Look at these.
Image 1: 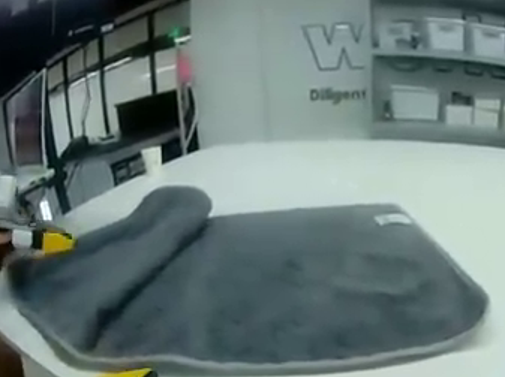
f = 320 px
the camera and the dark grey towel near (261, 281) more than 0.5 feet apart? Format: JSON {"answer": true}
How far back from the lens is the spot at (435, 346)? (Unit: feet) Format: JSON {"answer_ft": 0.6}
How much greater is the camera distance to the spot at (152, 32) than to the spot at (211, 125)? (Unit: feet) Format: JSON {"answer_ft": 1.9}
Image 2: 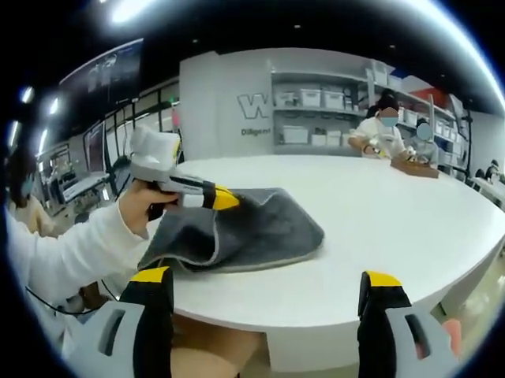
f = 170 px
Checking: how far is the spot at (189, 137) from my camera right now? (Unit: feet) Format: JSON {"answer_ft": 8.9}
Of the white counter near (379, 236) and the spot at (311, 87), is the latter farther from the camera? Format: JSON {"answer": true}
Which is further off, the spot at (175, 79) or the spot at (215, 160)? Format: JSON {"answer": "spot at (175, 79)"}
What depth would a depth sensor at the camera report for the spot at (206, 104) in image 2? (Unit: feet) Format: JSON {"answer_ft": 8.2}
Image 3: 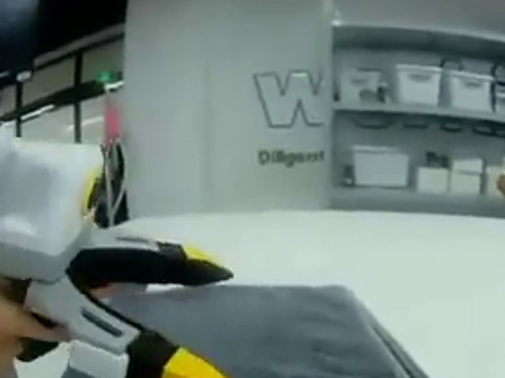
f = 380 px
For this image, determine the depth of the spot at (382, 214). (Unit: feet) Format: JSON {"answer_ft": 3.9}
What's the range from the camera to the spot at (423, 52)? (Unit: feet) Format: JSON {"answer_ft": 8.6}
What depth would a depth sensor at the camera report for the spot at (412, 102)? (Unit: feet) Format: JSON {"answer_ft": 6.9}
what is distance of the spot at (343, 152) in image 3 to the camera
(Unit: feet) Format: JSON {"answer_ft": 9.3}
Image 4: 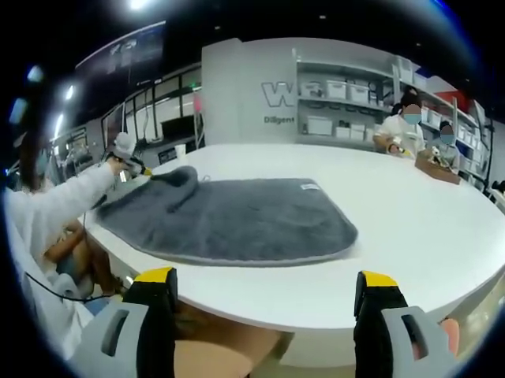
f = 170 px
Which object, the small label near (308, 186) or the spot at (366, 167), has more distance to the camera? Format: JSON {"answer": "spot at (366, 167)"}
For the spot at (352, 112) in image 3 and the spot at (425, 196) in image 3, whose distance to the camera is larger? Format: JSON {"answer": "spot at (352, 112) in image 3"}
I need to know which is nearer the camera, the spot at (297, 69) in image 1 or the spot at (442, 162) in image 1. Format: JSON {"answer": "spot at (442, 162) in image 1"}
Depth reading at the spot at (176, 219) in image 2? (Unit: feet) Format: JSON {"answer_ft": 1.2}
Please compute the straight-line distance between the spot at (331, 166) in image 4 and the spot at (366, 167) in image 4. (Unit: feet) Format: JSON {"answer_ft": 0.6}
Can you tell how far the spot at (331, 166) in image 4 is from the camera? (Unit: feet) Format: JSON {"answer_ft": 2.2}
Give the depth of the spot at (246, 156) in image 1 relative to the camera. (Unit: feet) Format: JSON {"answer_ft": 3.6}
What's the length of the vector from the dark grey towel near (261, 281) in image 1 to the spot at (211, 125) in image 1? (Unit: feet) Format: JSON {"answer_ft": 9.4}
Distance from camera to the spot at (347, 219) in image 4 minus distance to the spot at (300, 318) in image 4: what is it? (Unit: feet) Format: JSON {"answer_ft": 0.5}
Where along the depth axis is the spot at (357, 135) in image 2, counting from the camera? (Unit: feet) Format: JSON {"answer_ft": 4.3}
